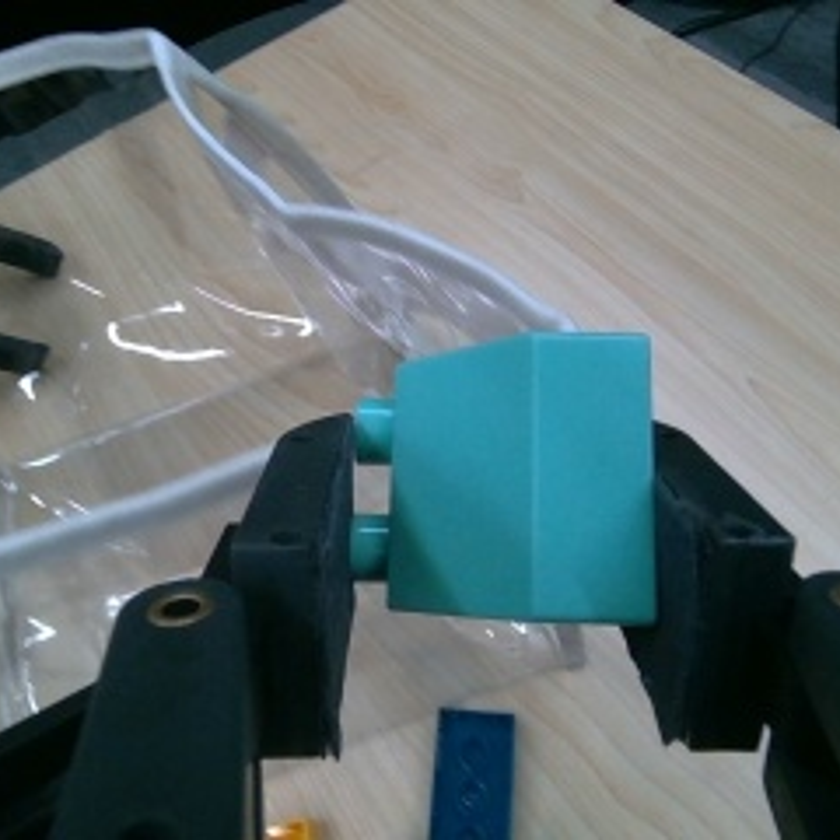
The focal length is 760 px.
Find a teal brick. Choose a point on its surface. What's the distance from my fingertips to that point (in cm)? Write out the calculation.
Where the fingertips would meet: at (475, 464), depth ~ 11.2 cm
Teal brick: at (526, 477), depth ~ 8.6 cm
Ahead = object depth - fingertip depth = 8.6 - 11.2 = -2.6 cm
Right of the fingertips ~ 0.4 cm
Down from the fingertips ~ 0.0 cm
Distance = sqrt(ahead**2 + right**2 + down**2) = sqrt((-2.6)**2 + 0.4**2 + 0.0**2) = 2.6 cm
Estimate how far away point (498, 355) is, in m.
0.091
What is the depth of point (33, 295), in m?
0.464
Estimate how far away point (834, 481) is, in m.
0.353
